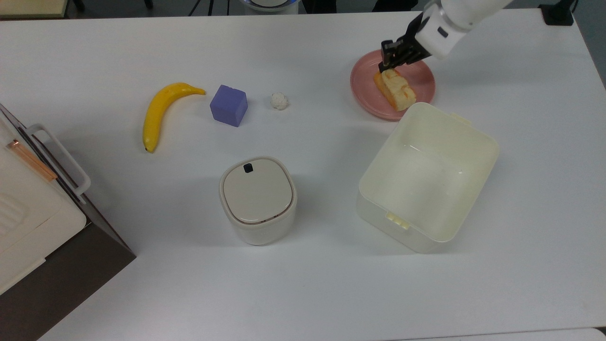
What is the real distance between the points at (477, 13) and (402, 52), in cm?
17.8
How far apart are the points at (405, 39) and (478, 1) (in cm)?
16.6
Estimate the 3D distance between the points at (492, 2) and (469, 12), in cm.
4.0
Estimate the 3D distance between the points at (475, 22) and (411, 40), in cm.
12.1
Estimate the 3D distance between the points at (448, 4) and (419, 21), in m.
0.077
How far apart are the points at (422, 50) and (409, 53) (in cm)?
3.9
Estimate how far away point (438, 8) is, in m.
0.720
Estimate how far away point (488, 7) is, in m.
0.673
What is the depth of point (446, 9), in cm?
71.4
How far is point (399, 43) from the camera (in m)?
0.824
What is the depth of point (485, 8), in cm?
67.6
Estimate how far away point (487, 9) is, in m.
0.677
